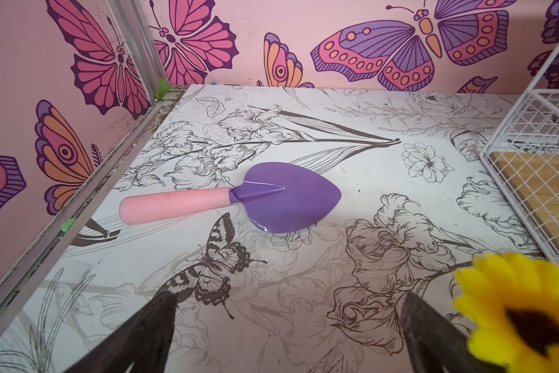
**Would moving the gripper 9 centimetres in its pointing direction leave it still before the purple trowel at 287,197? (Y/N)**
Y.

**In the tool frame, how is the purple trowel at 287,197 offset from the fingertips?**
Left: 0.2 centimetres, then down: 2.8 centimetres, then forward: 12.3 centimetres.

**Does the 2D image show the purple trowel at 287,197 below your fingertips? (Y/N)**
N.

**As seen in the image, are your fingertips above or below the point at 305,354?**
Above.

